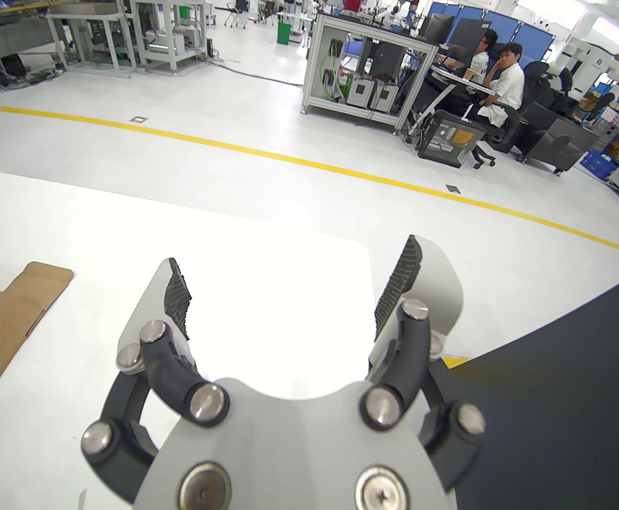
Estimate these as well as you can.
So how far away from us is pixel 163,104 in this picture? 2.17 meters
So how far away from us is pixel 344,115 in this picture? 2.71 meters
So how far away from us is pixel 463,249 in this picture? 1.51 meters
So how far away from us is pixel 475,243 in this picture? 1.58 meters
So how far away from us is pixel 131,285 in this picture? 0.33 meters
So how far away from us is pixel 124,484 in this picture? 0.05 meters
